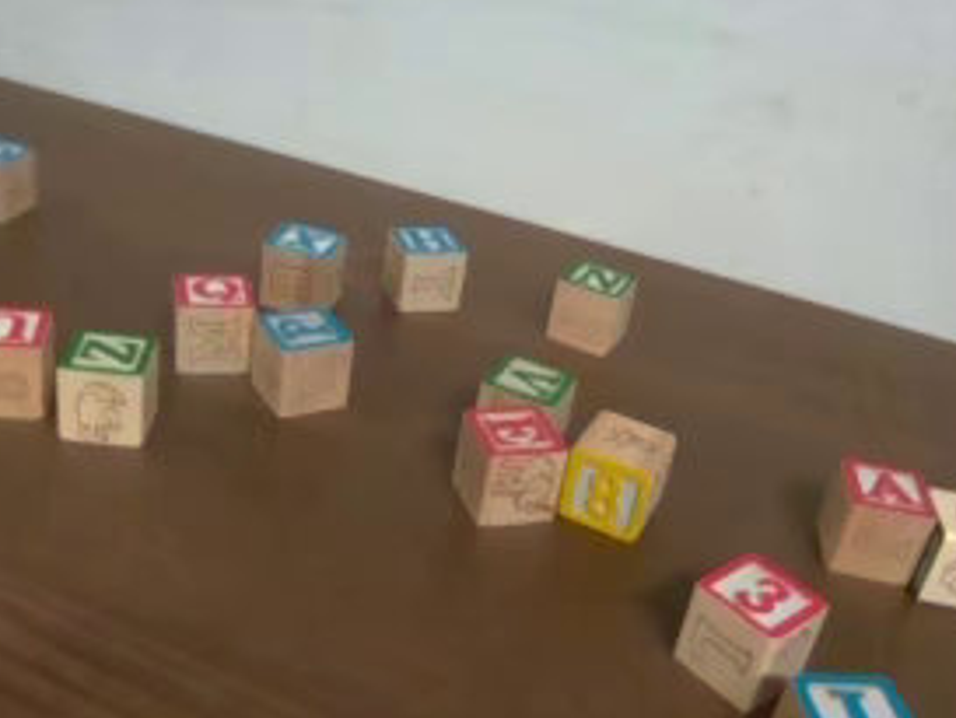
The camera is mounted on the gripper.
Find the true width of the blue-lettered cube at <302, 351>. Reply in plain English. Roughly 3.8 centimeters.
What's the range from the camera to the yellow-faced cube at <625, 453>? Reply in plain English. Looks like 40.2 centimeters.
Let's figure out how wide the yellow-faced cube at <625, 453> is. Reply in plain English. Best guess: 3.3 centimeters.
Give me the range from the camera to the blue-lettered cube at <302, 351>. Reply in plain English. It's 43.4 centimeters away.
